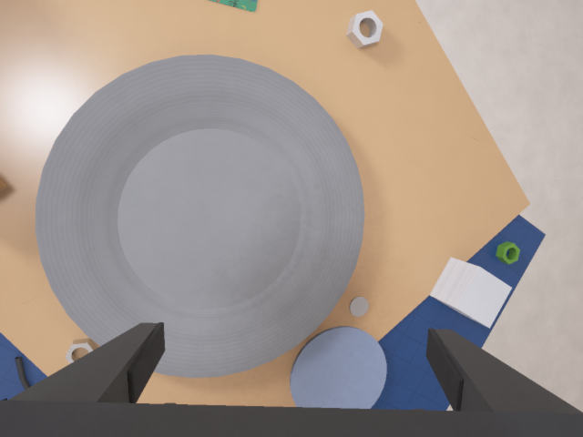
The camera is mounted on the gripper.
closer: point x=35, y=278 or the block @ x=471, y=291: point x=35, y=278
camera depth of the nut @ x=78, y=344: 36.1 centimeters
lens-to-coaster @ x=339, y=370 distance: 43.6 centimeters
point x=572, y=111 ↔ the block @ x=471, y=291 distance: 119.7 centimeters
